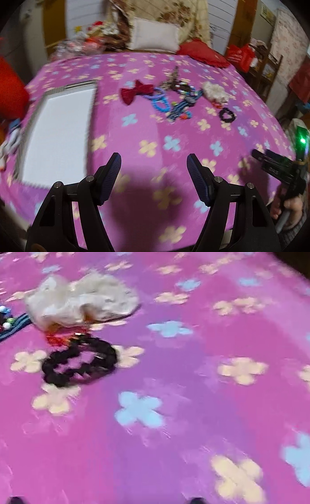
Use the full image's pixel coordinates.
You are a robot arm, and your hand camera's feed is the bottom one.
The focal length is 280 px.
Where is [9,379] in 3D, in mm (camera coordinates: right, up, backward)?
(-136, 2, -236)

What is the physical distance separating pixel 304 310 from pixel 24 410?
42.0 cm

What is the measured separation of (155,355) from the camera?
0.876 feet

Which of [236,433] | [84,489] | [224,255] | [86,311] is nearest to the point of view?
[84,489]

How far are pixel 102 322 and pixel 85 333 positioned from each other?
0.097 ft

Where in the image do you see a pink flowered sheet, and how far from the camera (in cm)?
(188,392), 23.2 cm

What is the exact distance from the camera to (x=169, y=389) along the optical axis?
0.233 meters

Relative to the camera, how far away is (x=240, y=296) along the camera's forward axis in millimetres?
390

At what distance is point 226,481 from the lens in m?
0.171

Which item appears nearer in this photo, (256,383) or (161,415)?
(161,415)

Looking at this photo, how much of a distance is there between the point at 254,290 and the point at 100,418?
34.5 centimetres

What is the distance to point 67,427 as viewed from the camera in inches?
7.76

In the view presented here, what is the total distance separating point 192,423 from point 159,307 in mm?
185

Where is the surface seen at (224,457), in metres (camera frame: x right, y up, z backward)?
(0.051, -0.054, -0.185)

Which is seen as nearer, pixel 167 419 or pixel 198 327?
pixel 167 419

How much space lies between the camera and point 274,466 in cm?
18.1

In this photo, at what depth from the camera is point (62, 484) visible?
162 mm

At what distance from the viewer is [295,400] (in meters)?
0.234
